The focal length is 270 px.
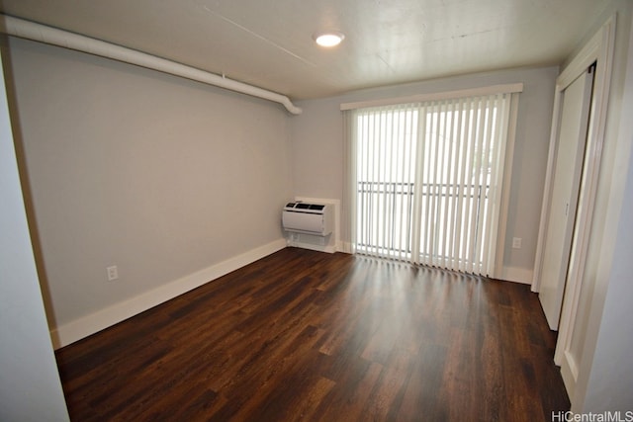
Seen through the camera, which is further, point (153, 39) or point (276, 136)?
point (276, 136)

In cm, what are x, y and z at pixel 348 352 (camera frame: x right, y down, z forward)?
(24, 105, 201)

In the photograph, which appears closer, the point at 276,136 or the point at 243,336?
the point at 243,336

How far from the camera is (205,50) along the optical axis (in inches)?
90.3

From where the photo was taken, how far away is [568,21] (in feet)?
5.98

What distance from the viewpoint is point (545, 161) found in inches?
112

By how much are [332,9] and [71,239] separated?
2511 millimetres

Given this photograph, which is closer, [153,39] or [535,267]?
[153,39]

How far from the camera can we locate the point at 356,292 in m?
2.92

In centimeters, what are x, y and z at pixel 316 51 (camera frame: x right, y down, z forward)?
(0, -137, 232)

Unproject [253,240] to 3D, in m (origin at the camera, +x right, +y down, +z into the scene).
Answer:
(-0.89, 0.42, 3.84)

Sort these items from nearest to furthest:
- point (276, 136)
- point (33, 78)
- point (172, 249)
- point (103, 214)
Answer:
1. point (33, 78)
2. point (103, 214)
3. point (172, 249)
4. point (276, 136)

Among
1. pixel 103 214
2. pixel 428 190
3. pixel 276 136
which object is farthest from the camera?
pixel 276 136

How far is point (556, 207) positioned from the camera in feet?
7.91

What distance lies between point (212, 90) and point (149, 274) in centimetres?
207

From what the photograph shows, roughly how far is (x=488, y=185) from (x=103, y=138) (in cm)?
382

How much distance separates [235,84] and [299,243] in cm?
249

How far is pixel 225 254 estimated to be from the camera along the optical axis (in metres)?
3.40

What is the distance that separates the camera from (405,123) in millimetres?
3439

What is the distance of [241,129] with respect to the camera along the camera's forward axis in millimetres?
3484

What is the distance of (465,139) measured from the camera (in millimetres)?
3096

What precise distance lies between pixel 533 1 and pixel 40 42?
320 centimetres

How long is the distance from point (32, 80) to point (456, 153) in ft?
12.5
